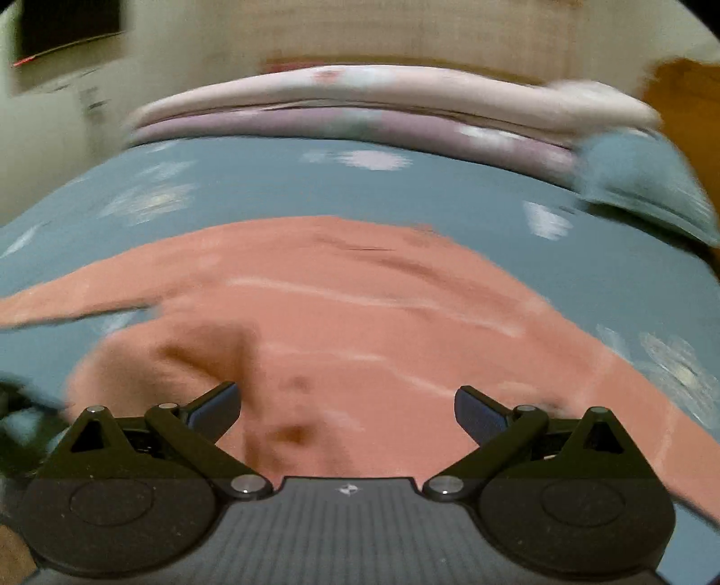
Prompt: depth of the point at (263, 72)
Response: 215.6 cm.

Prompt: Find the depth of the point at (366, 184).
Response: 58.6 cm.

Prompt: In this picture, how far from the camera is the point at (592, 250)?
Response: 44.4 cm.

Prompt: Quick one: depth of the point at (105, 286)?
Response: 36.8 cm.

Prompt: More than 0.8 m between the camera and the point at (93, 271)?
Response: No.

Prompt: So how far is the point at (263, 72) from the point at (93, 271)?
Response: 258.0 cm.

